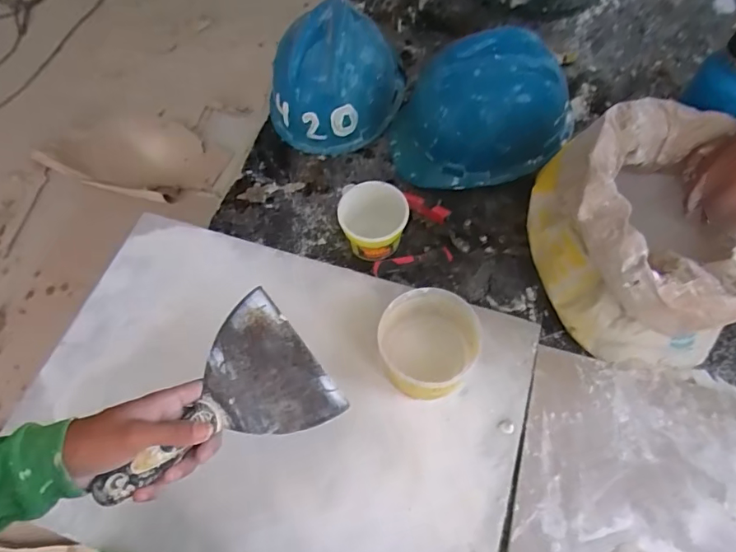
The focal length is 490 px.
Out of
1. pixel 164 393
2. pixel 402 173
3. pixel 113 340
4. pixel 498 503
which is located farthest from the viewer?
pixel 402 173

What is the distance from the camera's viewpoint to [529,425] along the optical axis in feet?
1.893

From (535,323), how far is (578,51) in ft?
1.762

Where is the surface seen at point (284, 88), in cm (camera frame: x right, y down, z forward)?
(-13.5, -30.2, 78.3)

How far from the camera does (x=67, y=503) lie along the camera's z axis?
1.816 ft

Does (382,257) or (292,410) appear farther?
(382,257)

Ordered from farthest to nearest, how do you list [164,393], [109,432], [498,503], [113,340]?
[113,340] → [498,503] → [164,393] → [109,432]

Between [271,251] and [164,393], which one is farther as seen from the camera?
[271,251]

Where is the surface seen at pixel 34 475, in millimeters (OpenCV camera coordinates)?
(-255, 152, 370)

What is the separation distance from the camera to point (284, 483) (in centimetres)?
55.3

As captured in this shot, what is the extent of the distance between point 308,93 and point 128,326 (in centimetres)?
43.8

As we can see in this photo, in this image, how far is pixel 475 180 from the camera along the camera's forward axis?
0.720m

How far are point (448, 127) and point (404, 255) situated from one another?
19.9 centimetres

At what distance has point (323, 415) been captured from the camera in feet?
1.515

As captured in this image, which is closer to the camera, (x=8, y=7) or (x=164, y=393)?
(x=164, y=393)

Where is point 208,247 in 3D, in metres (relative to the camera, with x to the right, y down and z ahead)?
(-0.234, -0.042, 0.713)

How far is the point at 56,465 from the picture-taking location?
0.373 m

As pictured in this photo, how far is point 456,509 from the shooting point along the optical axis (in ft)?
1.773

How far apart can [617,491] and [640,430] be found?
77 mm

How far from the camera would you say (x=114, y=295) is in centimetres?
67.9

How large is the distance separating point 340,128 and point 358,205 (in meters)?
0.171

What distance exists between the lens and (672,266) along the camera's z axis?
1.543ft

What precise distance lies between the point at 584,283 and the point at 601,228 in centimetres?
10.6
